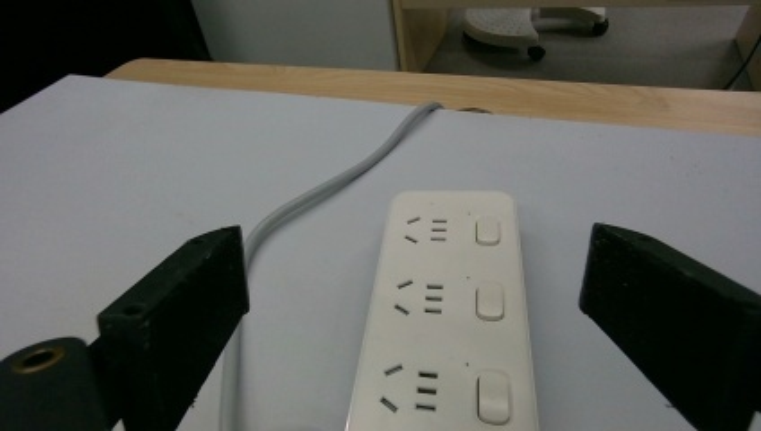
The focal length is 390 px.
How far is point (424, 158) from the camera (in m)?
0.294
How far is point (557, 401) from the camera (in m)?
0.167
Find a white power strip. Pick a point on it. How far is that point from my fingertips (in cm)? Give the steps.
Where the fingertips would meet: pixel (410, 238), depth ≈ 11.2 cm
White power strip: pixel (446, 372), depth ≈ 15.5 cm
Ahead = object depth - fingertip depth = 15.5 - 11.2 = 4.3 cm
Right of the fingertips ≈ 1.8 cm
Down from the fingertips ≈ 5.6 cm
Distance = √(ahead² + right² + down²) = √(4.3² + 1.8² + 5.6²) = 7.3 cm
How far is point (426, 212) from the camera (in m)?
0.217
